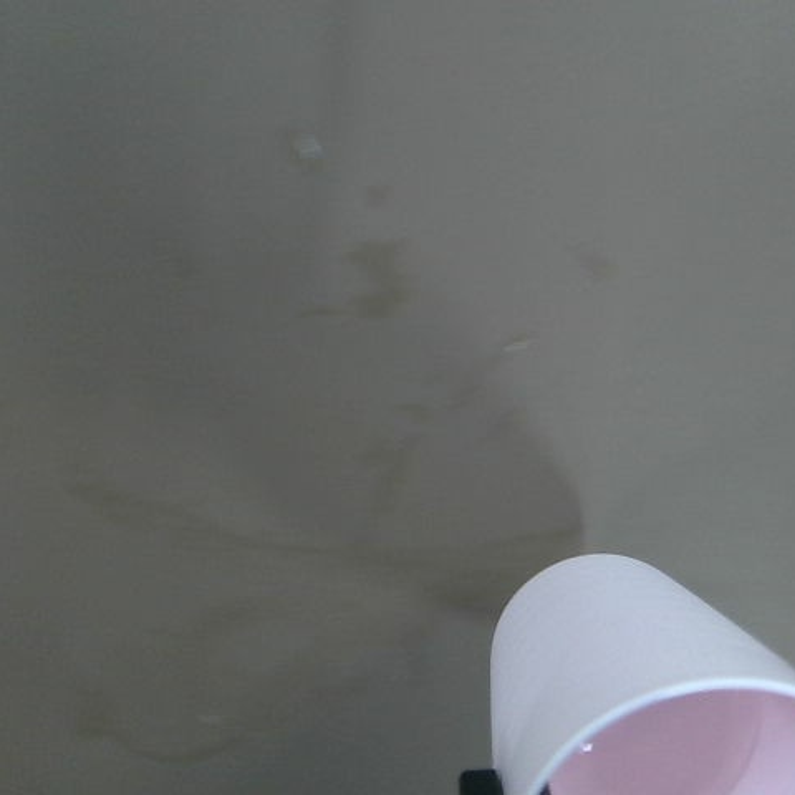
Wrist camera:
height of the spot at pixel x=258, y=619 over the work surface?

0.0 centimeters.

